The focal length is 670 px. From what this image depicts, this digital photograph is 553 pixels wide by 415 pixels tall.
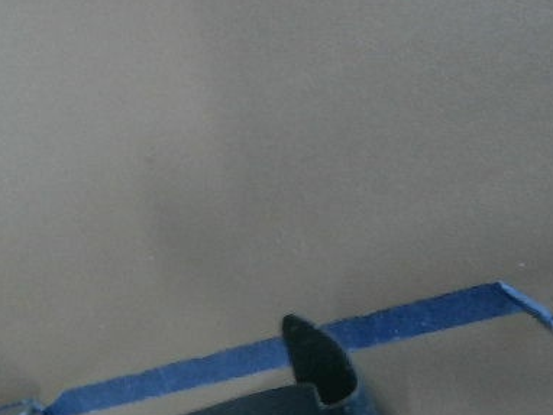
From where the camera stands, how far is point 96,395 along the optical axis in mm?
253

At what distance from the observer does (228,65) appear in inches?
8.91

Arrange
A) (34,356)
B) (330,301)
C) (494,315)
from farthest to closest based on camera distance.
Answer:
(34,356), (330,301), (494,315)

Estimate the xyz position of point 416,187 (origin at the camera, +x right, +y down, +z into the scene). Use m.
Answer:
(0.042, -0.006, 0.199)

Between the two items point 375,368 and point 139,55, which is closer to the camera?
point 375,368

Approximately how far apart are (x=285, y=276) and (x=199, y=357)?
44mm

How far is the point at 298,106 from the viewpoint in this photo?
0.706ft

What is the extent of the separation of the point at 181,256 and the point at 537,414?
0.12m

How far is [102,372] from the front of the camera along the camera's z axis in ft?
0.83

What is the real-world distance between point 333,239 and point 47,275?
118 millimetres

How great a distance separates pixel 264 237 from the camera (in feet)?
0.73

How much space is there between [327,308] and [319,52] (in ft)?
0.27

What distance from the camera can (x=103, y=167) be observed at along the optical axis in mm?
250

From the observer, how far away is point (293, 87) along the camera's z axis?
21.6 cm

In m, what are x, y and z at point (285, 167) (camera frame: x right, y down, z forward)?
(0.003, -0.013, 0.218)

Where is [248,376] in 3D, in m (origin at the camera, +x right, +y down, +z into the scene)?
(-0.009, 0.056, 0.226)

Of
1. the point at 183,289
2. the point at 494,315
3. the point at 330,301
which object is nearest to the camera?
the point at 494,315

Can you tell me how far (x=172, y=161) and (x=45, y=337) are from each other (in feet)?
0.28

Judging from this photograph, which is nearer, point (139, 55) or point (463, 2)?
point (463, 2)

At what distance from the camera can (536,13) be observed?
0.18 m

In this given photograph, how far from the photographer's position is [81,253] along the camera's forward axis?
255 millimetres

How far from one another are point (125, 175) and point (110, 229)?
20 mm

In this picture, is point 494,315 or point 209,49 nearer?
point 494,315
